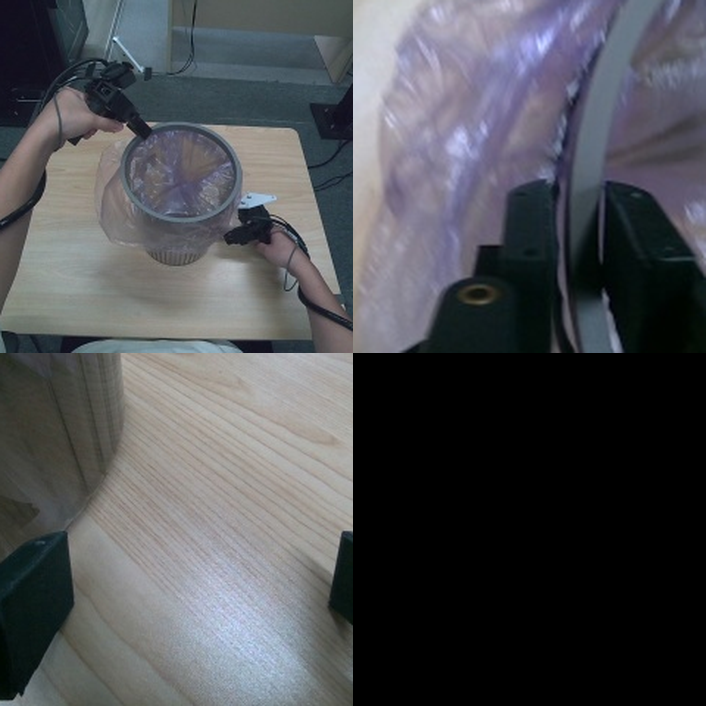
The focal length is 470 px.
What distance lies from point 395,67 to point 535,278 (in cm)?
31.9

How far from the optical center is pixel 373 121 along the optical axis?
35.0 centimetres

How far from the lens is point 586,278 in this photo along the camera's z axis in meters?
0.100

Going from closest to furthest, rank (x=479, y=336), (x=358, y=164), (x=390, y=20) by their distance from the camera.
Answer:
1. (x=479, y=336)
2. (x=358, y=164)
3. (x=390, y=20)

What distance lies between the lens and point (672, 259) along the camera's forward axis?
76 mm

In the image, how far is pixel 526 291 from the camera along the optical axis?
0.079 metres

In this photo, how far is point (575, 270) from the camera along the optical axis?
9.9cm

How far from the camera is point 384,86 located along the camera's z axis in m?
0.358

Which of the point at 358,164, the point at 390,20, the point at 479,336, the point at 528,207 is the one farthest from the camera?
the point at 390,20

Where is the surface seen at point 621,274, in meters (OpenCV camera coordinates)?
(0.017, 0.019, 0.087)

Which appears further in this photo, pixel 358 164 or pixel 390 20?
pixel 390 20

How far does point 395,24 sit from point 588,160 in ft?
1.019

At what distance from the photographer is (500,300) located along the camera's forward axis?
0.231 feet

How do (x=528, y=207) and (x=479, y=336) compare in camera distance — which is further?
(x=528, y=207)

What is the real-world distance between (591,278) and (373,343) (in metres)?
0.275

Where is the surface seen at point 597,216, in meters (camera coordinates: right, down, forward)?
(0.015, 0.009, 0.104)

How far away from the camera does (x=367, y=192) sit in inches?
13.41

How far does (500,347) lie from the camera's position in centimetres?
6.0

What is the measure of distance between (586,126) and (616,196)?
17mm

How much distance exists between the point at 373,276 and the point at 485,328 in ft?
0.952

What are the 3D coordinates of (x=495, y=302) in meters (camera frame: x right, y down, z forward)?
(-0.005, 0.019, 0.070)
